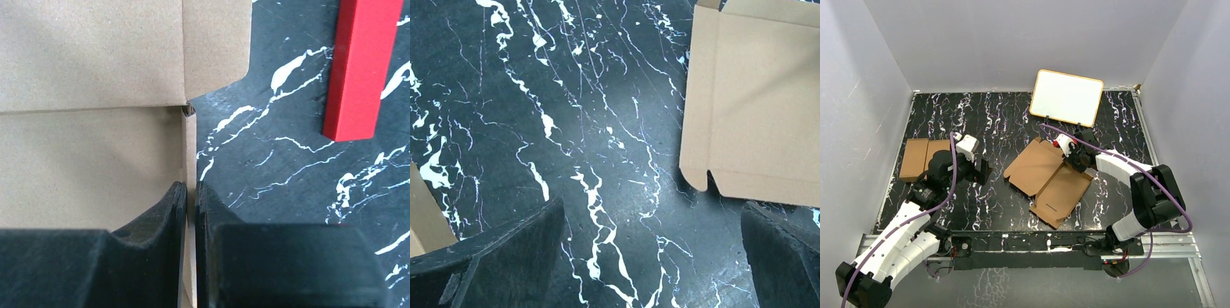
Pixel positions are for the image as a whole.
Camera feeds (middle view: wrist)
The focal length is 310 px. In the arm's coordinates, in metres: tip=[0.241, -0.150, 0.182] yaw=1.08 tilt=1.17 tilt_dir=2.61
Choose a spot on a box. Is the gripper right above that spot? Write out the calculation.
Box: pixel (762, 98)
Going straight down, the gripper lands at: (638, 237)
Offset right in the image: about 0.130 m
Offset up in the image: about 0.147 m
Image right, in the arm's axes = (cos(yaw), sin(yaw)) = (cos(1.08), sin(1.08)) = (0.471, 0.882)
Image up, in the arm's axes = (-sin(yaw), cos(yaw)) = (-0.882, 0.471)
Move = offset right * image right + offset up * image up = 0.130 * (0.471, 0.882) + 0.147 * (-0.882, 0.471) = (-0.068, 0.184) m
Target = tip + move = (0.241, -0.150) + (-0.068, 0.184) = (0.173, 0.034) m
Distance to move = sqrt((-0.068)^2 + 0.184^2) = 0.196 m
Lined up (within 0.02 m)? 0.196 >= 0.02, so no
